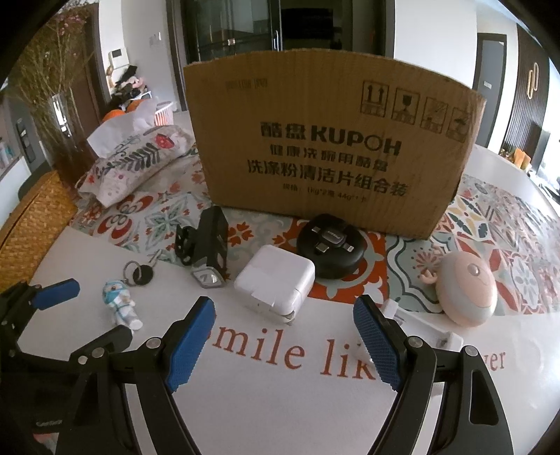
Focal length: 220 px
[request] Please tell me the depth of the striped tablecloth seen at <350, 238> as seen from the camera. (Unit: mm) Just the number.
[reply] no striped tablecloth in this image
